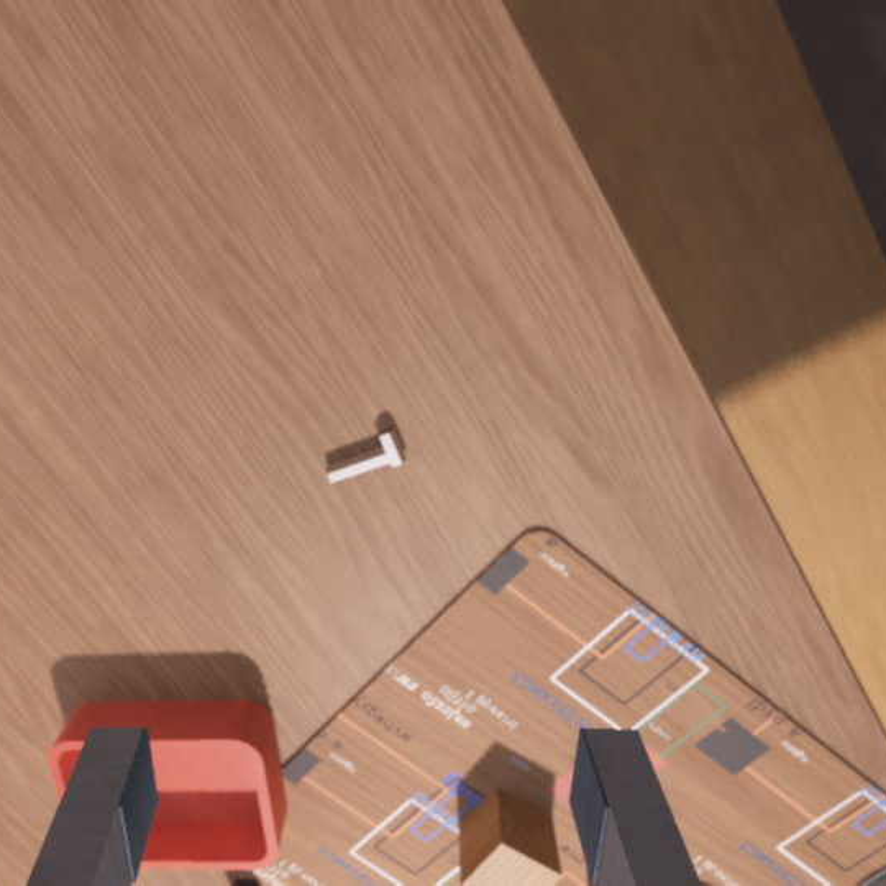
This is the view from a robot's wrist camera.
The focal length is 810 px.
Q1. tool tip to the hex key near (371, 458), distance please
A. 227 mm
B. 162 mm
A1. A. 227 mm

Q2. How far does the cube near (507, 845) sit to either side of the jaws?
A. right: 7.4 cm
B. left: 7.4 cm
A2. A. right: 7.4 cm

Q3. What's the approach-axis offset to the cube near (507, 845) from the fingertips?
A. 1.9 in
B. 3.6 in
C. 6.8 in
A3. C. 6.8 in

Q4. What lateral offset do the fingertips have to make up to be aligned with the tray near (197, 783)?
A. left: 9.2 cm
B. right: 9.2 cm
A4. A. left: 9.2 cm

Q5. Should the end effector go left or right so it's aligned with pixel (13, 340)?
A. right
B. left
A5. B. left

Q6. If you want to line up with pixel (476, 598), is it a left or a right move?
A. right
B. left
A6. A. right

